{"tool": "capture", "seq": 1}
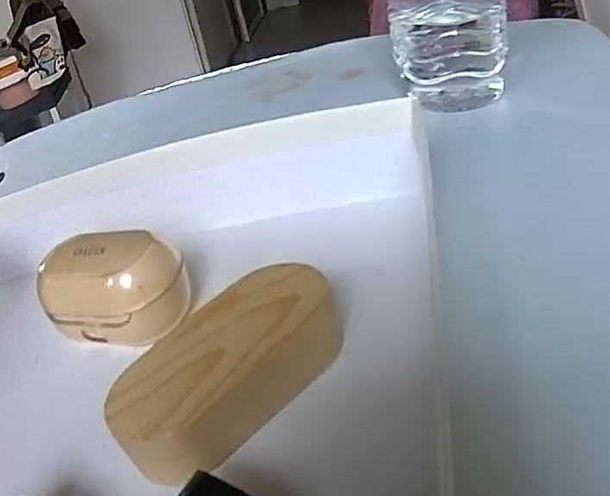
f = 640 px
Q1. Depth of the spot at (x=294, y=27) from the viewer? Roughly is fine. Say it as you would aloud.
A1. Three hundred fifty-seven centimetres.

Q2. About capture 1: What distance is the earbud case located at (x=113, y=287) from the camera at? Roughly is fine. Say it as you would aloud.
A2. Twenty-five centimetres.

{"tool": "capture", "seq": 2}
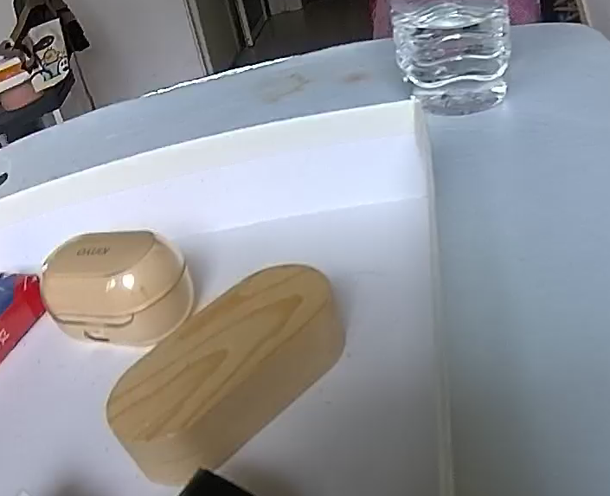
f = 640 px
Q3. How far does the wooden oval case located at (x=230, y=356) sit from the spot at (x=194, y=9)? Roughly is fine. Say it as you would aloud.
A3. Two hundred eighty-two centimetres.

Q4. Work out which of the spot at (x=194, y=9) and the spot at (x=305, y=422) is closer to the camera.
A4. The spot at (x=305, y=422).

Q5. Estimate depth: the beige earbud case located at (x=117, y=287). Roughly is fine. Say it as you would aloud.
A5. Twenty-five centimetres.

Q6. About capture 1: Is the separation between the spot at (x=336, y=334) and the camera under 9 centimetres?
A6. No.

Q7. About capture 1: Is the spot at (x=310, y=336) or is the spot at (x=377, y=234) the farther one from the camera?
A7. The spot at (x=377, y=234).

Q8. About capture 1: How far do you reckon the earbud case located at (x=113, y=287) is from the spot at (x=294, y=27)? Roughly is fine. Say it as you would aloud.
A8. Three hundred fifty-six centimetres.

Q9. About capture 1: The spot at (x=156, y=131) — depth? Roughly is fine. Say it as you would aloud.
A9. Forty-eight centimetres.

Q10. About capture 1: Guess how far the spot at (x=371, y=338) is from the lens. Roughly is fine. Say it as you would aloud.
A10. Twenty-three centimetres.

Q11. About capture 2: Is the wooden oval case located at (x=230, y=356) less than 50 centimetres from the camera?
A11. Yes.

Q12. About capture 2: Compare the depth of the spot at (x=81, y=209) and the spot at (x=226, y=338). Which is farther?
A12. The spot at (x=81, y=209).

